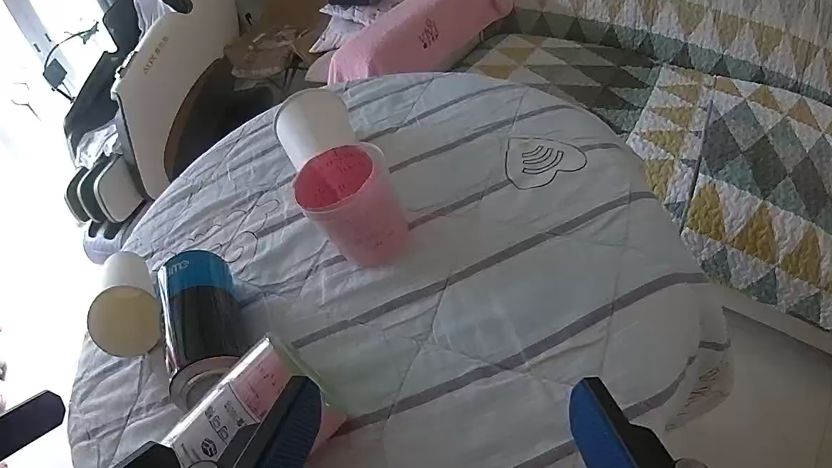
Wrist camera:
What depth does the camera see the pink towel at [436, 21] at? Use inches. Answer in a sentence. The pink towel at [436, 21] is at a depth of 38.2 in.
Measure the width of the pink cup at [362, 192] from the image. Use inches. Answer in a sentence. The real-world width of the pink cup at [362, 192] is close to 2.2 in.
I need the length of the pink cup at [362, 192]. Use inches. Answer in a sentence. Measured end to end, the pink cup at [362, 192] is approximately 3.5 in.
